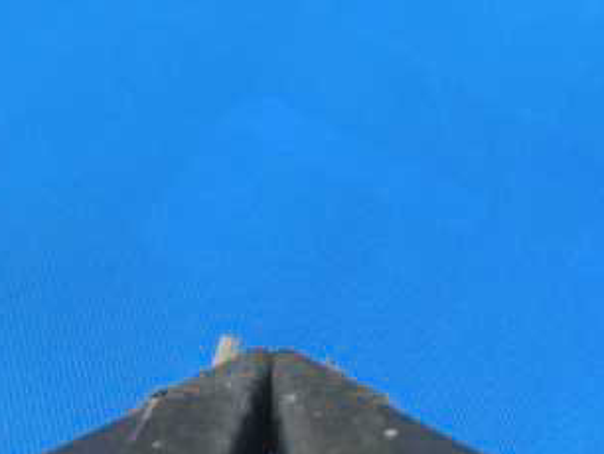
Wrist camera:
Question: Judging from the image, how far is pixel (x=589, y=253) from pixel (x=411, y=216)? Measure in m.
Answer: 0.049 m

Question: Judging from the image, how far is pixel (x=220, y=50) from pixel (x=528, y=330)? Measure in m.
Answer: 0.120 m

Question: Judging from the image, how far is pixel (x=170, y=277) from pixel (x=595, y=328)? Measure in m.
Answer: 0.107 m

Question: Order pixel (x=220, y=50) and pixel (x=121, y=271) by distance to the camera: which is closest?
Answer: Pixel (x=121, y=271)

